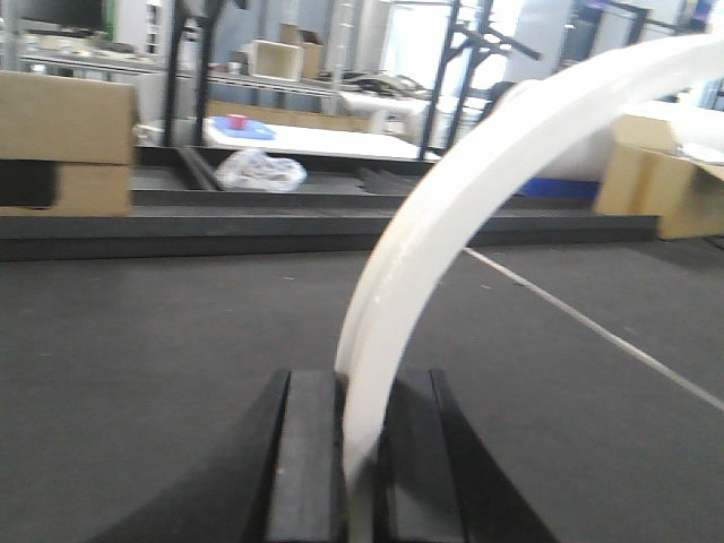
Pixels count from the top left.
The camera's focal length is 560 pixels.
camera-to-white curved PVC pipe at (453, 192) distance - 4 in
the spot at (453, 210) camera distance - 4 in
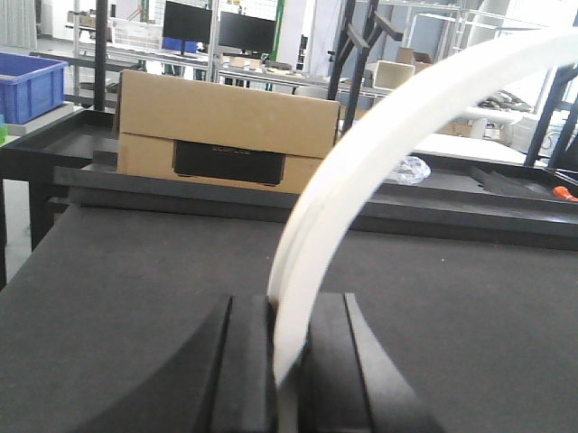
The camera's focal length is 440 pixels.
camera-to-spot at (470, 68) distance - 3 in
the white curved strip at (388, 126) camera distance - 3 in
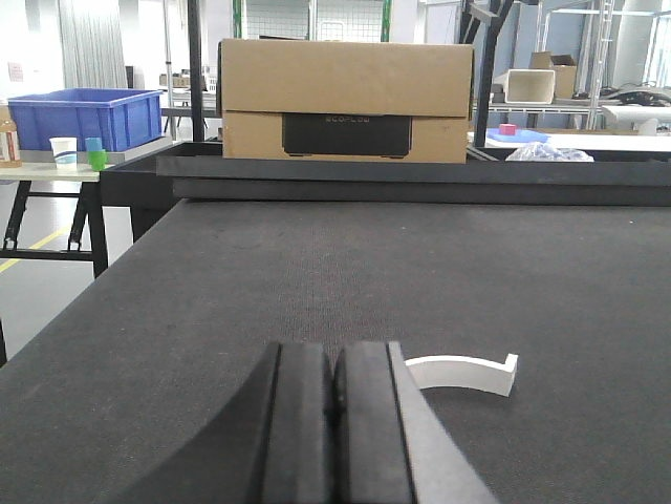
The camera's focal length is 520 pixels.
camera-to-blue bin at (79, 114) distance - 56 in
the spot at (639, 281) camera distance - 25 in
